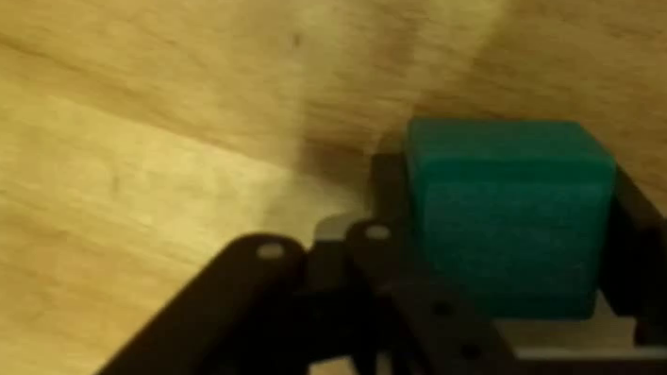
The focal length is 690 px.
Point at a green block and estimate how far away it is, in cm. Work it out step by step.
Location: (520, 244)
Edge pixels: (414, 217), (607, 221)
Span in pixels = √((607 - 414)² + (221 - 217)²) = 193 px
Physical span ≈ 3.9 cm
Distance from the camera = focal length · physical span / span in pixels = 690 · 3.9 / 193 = 13.9 cm
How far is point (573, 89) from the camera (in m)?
0.172
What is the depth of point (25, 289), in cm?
20.1
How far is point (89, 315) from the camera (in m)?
0.202
